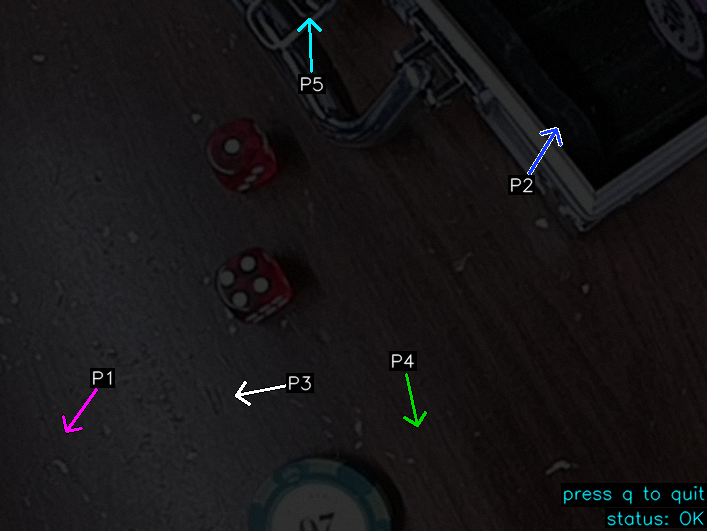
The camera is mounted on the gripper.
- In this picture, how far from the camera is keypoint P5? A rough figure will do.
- about 19 cm
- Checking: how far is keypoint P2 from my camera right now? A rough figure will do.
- about 16 cm
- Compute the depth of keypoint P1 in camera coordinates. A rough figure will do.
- about 20 cm
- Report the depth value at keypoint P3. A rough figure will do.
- about 19 cm
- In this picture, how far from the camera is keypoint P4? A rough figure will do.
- about 18 cm
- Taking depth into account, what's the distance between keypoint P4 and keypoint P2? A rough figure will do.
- about 9 cm
